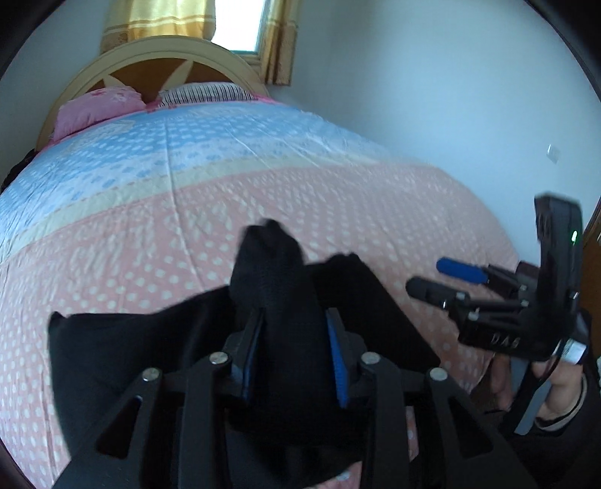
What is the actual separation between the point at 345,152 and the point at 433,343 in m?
0.539

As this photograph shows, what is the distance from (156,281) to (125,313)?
48mm

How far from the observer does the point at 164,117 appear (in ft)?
2.389

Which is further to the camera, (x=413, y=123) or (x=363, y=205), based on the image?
(x=413, y=123)

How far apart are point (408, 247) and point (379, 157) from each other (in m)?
0.435

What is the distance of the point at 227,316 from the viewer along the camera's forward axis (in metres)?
0.158

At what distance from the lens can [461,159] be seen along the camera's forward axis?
1068mm

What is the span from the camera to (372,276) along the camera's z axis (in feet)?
0.667

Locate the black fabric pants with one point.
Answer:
(150, 339)

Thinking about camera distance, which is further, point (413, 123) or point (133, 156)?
point (413, 123)

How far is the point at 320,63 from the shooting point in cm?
159.4

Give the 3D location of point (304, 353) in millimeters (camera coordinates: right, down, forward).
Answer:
(5, 42, 93)

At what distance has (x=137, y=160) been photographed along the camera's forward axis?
39.3 cm

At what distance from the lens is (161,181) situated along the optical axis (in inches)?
13.28

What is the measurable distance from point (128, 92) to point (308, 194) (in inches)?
53.23

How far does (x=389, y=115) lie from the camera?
1.394 metres

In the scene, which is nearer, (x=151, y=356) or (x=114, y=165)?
(x=151, y=356)

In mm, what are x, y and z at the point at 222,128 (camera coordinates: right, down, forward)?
(-221, -396, 610)
